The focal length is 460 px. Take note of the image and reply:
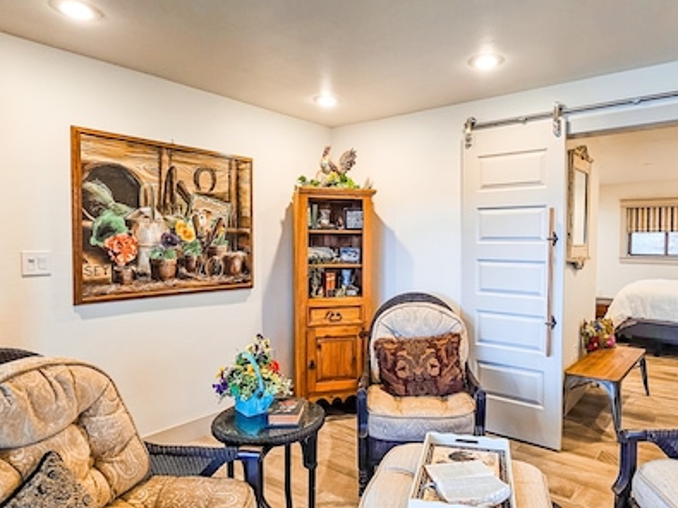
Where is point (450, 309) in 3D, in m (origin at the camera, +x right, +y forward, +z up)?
(0.79, 3.13, -0.39)

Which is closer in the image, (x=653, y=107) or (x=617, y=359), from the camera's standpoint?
(x=653, y=107)

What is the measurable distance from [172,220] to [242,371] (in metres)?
1.37

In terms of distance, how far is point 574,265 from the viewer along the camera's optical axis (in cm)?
326

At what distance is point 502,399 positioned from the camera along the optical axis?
3.12 metres

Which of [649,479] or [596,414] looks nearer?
[649,479]

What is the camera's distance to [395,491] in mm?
1660

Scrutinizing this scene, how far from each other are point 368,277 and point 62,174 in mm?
2056

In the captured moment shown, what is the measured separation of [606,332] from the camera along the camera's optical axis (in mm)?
3661

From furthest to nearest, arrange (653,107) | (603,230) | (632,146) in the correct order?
1. (603,230)
2. (632,146)
3. (653,107)

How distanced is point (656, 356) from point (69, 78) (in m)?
6.26

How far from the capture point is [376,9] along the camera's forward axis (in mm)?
1978

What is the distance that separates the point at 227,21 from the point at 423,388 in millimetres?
2189

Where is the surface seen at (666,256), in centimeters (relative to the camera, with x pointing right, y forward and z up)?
(538, 698, -4)

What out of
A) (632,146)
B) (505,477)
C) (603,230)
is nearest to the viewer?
(505,477)

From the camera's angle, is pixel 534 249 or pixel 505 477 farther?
pixel 534 249

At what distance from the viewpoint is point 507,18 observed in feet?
6.54

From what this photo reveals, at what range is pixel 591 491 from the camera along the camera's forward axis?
7.87 feet

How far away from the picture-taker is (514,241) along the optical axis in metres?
3.01

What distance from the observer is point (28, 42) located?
8.23 ft

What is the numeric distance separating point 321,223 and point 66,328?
181 centimetres

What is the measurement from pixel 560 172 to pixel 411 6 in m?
1.50

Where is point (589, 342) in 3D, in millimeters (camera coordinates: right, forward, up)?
(2069, 3570, -726)
